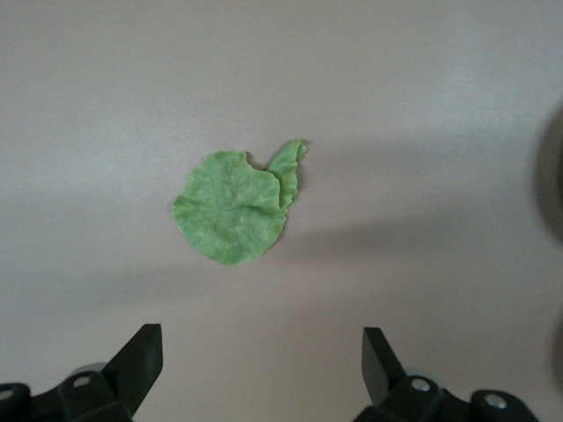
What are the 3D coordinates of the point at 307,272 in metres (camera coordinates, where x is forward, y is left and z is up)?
(0.354, -0.024, -0.059)

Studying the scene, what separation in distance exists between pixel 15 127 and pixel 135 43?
0.471 ft

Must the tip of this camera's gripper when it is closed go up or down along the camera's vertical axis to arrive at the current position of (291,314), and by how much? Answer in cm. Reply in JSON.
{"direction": "down", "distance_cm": 4.3}

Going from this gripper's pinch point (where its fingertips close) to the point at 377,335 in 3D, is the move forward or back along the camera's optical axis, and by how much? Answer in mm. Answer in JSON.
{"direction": "back", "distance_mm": 24}

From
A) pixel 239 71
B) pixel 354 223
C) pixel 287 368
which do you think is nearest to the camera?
pixel 239 71

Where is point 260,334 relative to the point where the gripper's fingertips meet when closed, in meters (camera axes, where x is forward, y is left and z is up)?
(0.200, 0.015, -0.066)

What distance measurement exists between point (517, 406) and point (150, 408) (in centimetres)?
39.1

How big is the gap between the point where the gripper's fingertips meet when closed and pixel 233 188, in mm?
192

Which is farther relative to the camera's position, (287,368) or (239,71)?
(287,368)

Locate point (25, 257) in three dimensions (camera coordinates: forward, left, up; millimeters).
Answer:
(349, 268, -44)

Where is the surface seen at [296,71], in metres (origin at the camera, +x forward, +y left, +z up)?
(0.322, -0.012, 0.136)

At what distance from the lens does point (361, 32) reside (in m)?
0.317

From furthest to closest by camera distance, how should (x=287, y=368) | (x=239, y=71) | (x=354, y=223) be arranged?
(x=287, y=368), (x=354, y=223), (x=239, y=71)

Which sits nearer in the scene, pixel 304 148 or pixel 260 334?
pixel 304 148

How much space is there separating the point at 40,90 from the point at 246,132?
20.0 centimetres

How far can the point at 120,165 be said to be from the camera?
33.5 cm

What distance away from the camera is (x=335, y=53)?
0.320 meters

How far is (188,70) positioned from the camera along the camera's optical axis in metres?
0.321

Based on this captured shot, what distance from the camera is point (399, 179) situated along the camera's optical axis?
33.9 cm

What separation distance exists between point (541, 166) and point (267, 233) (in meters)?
0.282

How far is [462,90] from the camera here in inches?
12.83

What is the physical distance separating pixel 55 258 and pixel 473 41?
1.527 ft

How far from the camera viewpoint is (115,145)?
1.088 feet

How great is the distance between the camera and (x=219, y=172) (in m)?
0.332

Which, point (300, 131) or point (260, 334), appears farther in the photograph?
point (260, 334)

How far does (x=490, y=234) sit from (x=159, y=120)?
352mm

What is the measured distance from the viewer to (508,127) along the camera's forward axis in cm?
33.2
